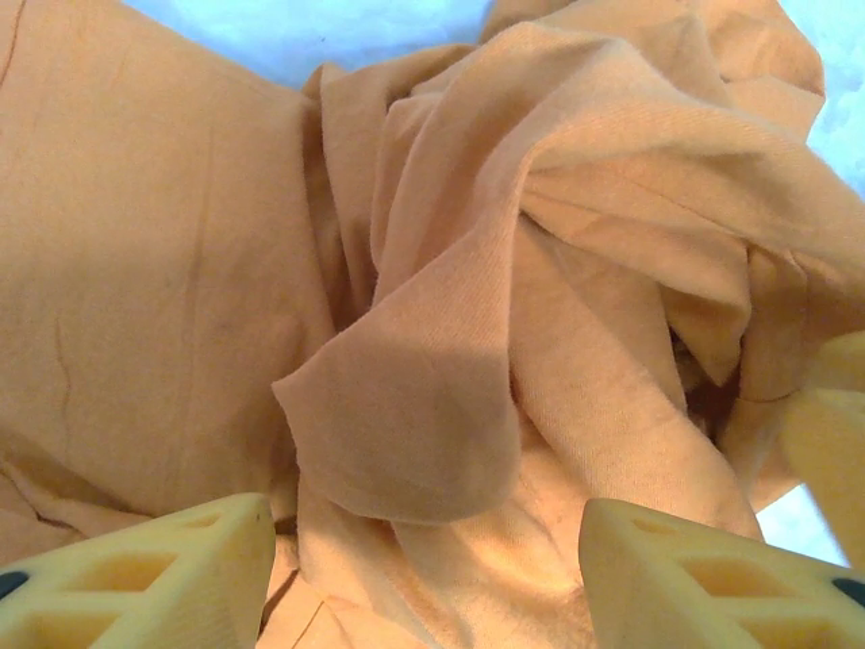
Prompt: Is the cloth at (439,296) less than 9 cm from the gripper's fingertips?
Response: yes

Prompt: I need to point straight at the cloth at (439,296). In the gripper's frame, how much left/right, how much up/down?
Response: 0.2 cm right, then 3.4 cm up

